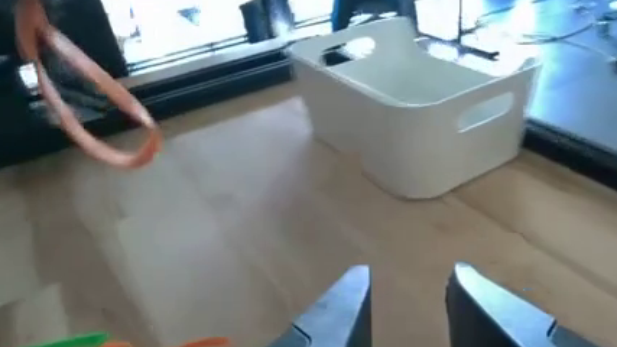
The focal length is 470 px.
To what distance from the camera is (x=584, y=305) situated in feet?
0.79

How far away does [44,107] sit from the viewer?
1.670 feet

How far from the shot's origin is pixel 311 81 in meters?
0.41

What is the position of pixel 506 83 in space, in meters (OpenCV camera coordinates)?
(0.142, -0.065, 0.325)

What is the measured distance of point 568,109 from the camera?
2238 millimetres

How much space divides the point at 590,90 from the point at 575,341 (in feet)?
9.13

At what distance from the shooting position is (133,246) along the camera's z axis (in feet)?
1.16

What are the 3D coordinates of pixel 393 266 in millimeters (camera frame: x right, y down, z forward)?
(55, 60, 292)

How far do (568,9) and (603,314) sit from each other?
4.11 meters

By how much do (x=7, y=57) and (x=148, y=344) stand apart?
1.090ft

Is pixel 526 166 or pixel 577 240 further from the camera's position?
pixel 526 166

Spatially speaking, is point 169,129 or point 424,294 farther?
point 169,129

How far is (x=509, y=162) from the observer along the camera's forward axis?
37.2cm

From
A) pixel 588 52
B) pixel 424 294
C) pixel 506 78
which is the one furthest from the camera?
pixel 588 52

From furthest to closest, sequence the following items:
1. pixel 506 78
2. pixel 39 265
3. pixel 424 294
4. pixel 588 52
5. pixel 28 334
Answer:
pixel 588 52, pixel 39 265, pixel 506 78, pixel 28 334, pixel 424 294

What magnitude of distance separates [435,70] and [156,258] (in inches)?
12.06

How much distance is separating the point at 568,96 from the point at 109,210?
2.52 meters

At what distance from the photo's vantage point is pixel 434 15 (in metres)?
3.49

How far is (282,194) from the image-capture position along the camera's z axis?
1.256ft

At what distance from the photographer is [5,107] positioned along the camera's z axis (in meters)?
0.48

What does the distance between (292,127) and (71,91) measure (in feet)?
0.79

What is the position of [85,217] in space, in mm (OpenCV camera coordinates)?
(-175, 36, 395)

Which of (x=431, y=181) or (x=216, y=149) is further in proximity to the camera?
(x=216, y=149)
